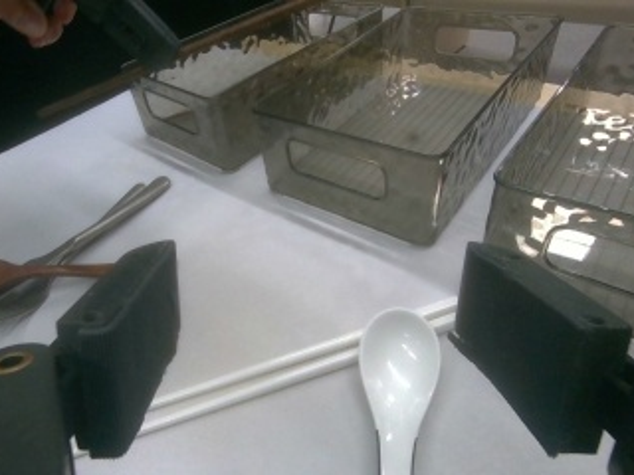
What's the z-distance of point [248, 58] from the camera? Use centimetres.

It's about 54.9 centimetres away.

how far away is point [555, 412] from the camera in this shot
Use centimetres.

About 7.3 centimetres.

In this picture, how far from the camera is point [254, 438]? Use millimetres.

Close to 222 millimetres.

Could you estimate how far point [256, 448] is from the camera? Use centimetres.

Approximately 21.9 centimetres.

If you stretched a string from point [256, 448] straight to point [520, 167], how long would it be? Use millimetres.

The distance is about 225 millimetres.

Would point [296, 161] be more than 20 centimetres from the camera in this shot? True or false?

True

